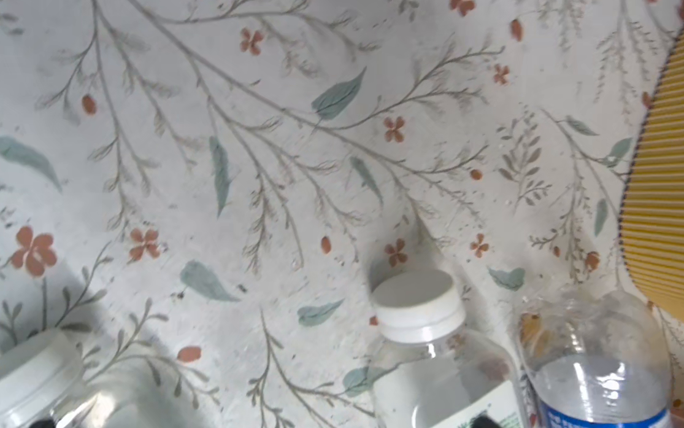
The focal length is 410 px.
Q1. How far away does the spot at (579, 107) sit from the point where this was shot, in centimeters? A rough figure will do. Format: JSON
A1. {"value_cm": 29}

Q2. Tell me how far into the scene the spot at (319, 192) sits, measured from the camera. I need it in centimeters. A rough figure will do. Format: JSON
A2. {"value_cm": 21}

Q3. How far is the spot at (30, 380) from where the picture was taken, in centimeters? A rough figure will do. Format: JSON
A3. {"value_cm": 13}

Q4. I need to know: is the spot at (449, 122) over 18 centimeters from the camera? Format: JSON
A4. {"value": true}

